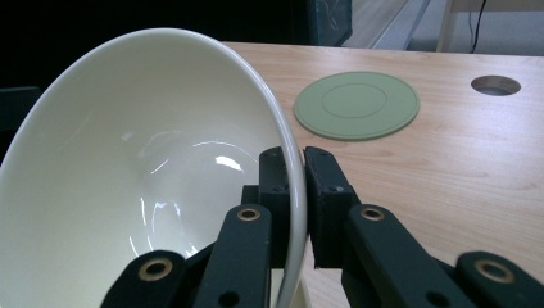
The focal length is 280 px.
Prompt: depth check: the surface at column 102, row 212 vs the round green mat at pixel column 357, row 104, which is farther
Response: the round green mat at pixel column 357, row 104

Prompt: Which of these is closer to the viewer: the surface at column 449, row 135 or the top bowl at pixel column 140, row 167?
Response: the top bowl at pixel column 140, row 167

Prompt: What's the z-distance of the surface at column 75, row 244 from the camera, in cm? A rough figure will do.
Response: about 16 cm

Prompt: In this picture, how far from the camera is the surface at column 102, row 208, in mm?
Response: about 170 mm

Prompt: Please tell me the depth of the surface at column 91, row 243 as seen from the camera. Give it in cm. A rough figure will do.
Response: about 16 cm

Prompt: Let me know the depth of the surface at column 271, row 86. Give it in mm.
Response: about 453 mm

